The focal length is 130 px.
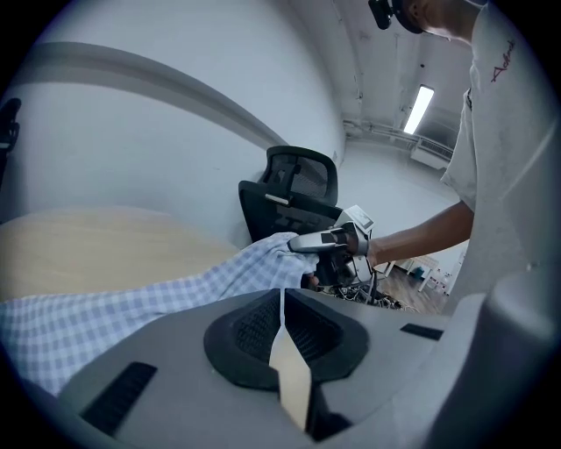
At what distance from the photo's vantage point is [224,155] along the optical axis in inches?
38.99

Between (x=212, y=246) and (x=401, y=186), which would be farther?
(x=401, y=186)

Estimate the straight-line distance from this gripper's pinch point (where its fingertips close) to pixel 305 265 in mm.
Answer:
99

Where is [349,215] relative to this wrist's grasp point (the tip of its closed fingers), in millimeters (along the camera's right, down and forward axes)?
(123, -72, 127)

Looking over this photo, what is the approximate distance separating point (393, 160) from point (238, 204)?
13.059 feet

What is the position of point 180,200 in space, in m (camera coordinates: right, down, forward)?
(-0.742, -0.182, 0.834)

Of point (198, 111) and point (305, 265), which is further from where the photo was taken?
point (198, 111)

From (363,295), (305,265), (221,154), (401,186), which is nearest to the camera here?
(305,265)

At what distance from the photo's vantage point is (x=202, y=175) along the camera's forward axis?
2.993ft

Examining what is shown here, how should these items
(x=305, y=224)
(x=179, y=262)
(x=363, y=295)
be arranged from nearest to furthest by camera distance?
(x=179, y=262) < (x=305, y=224) < (x=363, y=295)

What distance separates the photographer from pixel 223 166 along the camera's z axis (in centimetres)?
102.2

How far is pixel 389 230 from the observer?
280.9 centimetres

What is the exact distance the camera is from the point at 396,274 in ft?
7.56

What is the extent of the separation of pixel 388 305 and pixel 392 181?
3.09 metres

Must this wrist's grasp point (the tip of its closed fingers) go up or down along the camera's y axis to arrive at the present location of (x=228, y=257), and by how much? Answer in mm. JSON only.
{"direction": "down", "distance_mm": 30}

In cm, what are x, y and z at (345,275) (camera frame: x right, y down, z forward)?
(11.4, 9.0, 21.2)

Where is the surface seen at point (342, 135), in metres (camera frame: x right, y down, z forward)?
(1.562, -2.284, 2.829)

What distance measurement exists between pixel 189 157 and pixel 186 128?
0.20 meters

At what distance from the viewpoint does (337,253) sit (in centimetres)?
22.5

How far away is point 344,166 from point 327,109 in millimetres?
1925

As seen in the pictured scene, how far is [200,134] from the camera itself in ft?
2.48

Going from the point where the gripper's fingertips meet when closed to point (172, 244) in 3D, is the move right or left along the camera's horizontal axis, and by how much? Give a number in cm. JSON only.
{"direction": "left", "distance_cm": 29.2}

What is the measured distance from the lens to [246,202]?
0.58 meters

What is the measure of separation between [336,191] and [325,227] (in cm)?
13.7

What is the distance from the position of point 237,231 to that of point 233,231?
2.37 inches

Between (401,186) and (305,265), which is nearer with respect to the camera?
(305,265)

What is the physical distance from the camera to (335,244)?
0.691 feet
